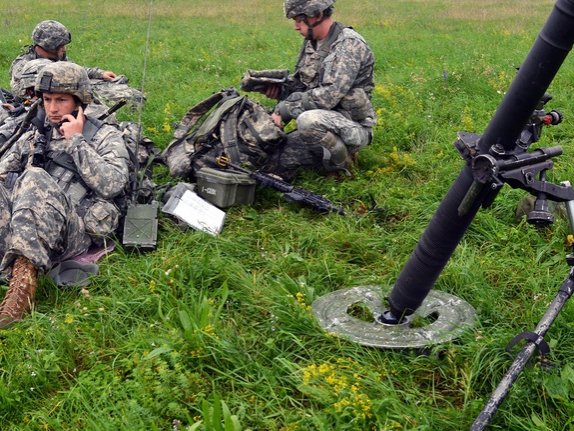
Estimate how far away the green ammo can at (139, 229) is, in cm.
473.4
